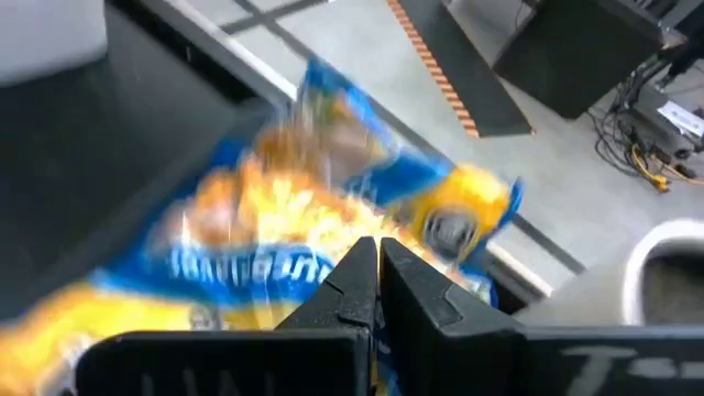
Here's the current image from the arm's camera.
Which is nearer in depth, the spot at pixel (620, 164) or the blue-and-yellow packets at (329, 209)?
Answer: the blue-and-yellow packets at (329, 209)
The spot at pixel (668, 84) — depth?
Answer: approximately 2.5 m
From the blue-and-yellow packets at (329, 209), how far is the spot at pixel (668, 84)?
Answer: approximately 3.4 m
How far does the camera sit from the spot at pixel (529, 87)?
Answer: approximately 2.1 m
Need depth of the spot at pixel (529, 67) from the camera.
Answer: approximately 2.1 m
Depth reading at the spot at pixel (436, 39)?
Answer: approximately 2.1 m
